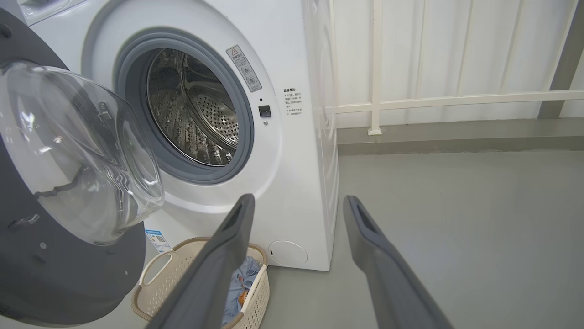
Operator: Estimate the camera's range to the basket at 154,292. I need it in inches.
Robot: Approximately 21.0 in.
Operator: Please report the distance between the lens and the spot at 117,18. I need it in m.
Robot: About 0.398 m.
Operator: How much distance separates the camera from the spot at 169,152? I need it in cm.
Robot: Around 59.1 cm.
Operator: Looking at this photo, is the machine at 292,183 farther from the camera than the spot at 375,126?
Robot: no
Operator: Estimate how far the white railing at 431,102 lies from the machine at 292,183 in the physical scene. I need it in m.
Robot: That's roughly 0.974 m.
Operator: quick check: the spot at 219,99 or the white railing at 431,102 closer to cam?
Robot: The spot at 219,99 is nearer.
